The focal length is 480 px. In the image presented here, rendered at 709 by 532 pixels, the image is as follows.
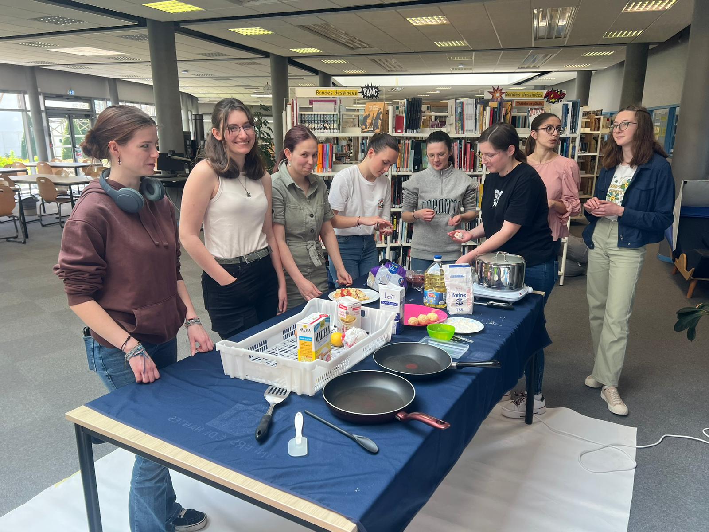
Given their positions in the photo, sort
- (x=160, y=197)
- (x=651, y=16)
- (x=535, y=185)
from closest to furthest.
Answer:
1. (x=160, y=197)
2. (x=535, y=185)
3. (x=651, y=16)

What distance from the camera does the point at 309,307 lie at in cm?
191

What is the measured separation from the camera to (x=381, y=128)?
15.9 ft

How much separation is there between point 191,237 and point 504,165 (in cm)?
158

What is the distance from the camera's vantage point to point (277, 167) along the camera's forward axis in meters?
2.61

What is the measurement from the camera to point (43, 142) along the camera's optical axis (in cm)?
1434

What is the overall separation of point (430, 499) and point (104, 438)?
144cm

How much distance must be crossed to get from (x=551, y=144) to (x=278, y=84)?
382 inches

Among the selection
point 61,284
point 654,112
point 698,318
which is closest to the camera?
point 698,318

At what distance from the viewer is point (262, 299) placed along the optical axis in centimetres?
223

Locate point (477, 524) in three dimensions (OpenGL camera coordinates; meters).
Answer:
(0.51, -1.06, -1.97)

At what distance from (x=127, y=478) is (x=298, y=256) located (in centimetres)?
130

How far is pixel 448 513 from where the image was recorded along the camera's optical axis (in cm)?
203

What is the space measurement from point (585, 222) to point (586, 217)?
21.7ft

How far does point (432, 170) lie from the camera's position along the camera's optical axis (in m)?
3.12

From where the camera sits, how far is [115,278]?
59.2 inches

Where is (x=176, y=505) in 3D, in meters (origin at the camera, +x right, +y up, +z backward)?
(-0.69, -0.93, -1.87)

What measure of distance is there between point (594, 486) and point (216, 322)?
187 cm

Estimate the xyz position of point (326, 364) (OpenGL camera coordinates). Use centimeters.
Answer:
(-8, -28, -139)

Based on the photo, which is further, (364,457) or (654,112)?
(654,112)

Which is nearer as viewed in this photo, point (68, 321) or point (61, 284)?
point (68, 321)

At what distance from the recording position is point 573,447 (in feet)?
8.11
